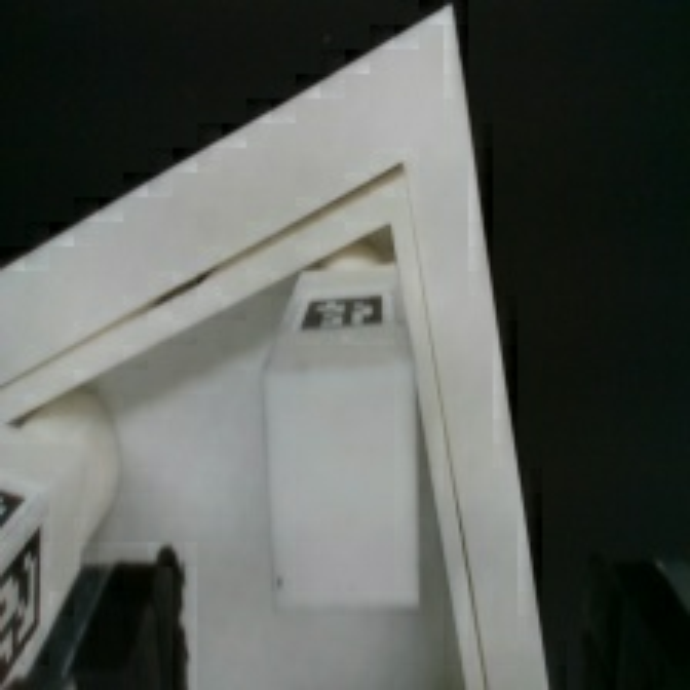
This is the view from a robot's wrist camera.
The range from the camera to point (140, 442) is 195 mm.
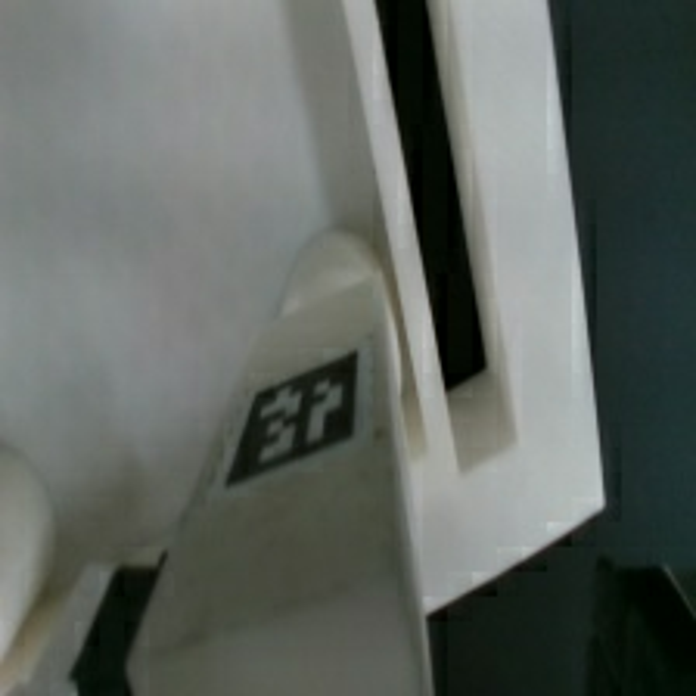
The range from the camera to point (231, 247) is 147 mm.
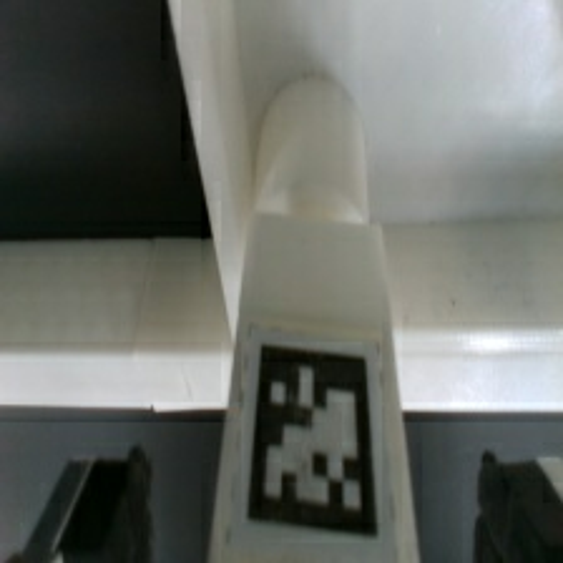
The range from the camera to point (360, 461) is 66 mm.
